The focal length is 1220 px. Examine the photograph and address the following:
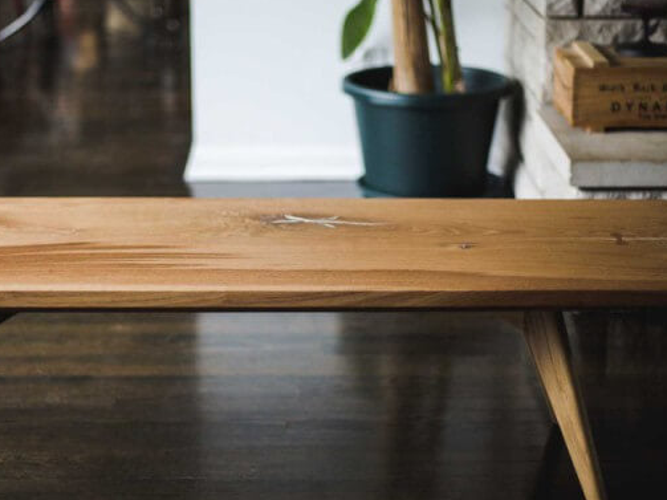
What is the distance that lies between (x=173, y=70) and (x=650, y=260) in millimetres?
3499

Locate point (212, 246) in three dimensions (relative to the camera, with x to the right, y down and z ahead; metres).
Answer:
(-0.17, -0.01, 1.75)

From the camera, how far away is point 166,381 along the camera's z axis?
2241 millimetres

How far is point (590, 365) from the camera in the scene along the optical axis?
2.32 meters

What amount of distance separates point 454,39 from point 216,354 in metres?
1.12

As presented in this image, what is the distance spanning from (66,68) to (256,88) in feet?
5.76

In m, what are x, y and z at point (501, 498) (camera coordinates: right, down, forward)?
(0.25, 0.38, 1.85)

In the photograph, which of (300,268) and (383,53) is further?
(383,53)

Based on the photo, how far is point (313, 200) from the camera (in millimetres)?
1984

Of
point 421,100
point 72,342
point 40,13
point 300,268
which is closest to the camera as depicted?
point 300,268

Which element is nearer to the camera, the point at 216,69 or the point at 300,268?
the point at 300,268

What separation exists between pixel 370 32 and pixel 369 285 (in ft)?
6.36

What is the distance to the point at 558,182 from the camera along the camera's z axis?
2.61 metres

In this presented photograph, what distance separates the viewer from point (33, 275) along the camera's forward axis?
1.60 meters

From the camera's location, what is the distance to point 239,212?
192 centimetres

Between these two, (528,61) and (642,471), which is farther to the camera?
(528,61)

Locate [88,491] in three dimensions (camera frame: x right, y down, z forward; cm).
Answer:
(-38, 37, 184)

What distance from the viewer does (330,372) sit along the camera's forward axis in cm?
229

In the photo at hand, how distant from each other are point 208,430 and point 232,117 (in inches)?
63.7

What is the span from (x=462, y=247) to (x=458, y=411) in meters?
0.46

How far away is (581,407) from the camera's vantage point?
1764mm

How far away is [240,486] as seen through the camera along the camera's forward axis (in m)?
1.87

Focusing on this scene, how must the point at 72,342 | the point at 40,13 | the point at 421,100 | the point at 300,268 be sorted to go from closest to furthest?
1. the point at 300,268
2. the point at 72,342
3. the point at 421,100
4. the point at 40,13
